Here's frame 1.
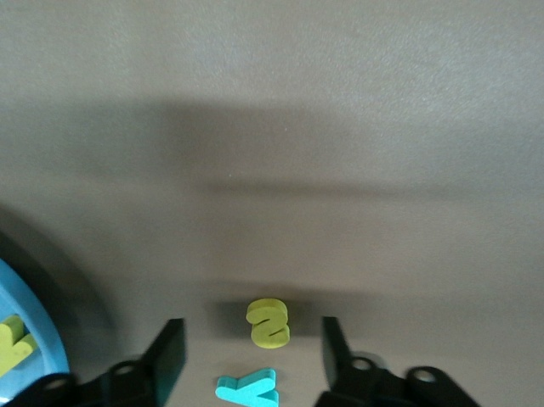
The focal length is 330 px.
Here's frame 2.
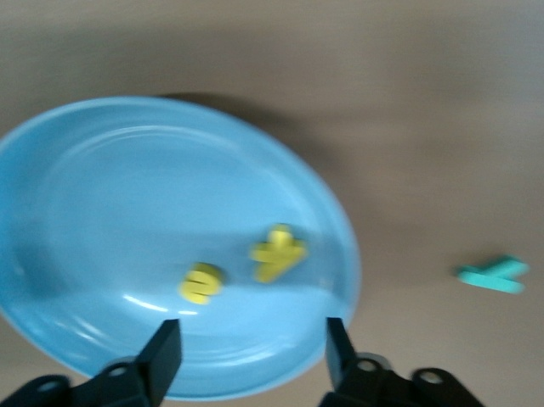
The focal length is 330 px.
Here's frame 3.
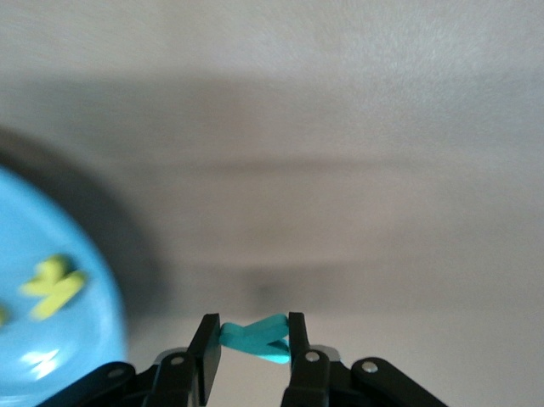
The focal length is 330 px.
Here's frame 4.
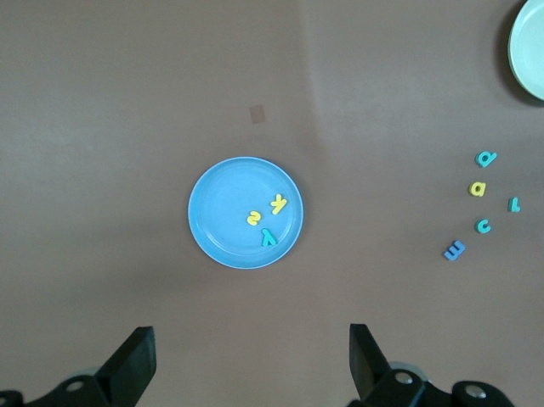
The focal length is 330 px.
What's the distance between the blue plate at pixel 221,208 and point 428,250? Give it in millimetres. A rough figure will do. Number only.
393

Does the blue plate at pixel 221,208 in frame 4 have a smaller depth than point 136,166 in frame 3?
Nope.

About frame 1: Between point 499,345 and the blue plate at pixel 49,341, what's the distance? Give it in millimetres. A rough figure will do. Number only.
220

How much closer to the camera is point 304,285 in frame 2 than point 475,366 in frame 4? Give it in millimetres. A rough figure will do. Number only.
459

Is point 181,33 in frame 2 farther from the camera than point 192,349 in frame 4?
Nope.

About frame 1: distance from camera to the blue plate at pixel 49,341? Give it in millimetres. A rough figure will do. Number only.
150

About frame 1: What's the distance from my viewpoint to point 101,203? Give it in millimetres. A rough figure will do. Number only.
156

